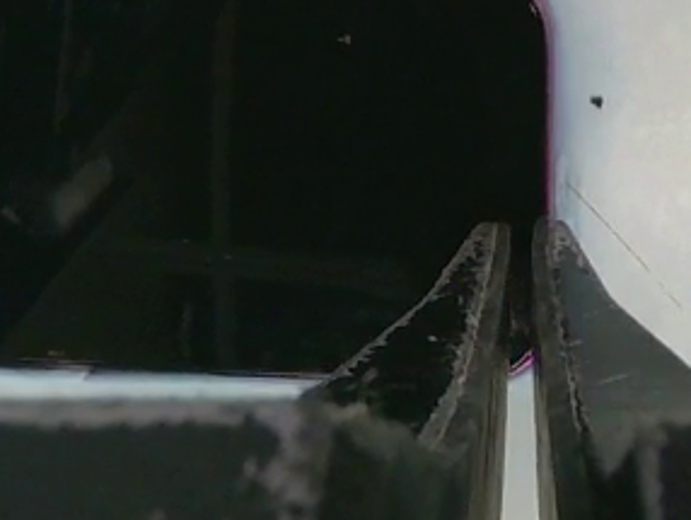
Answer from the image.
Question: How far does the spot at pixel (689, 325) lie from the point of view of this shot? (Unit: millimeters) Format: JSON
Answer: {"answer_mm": 164}

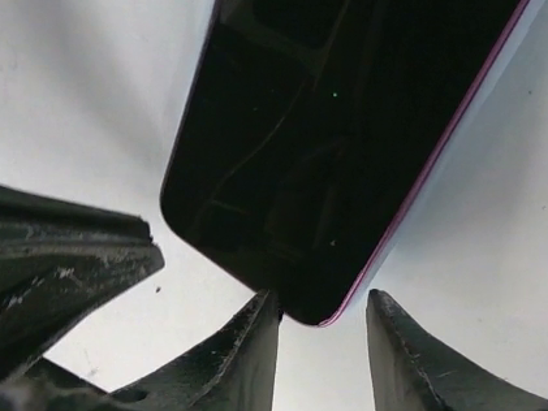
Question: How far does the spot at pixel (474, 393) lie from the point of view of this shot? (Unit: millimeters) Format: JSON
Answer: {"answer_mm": 72}

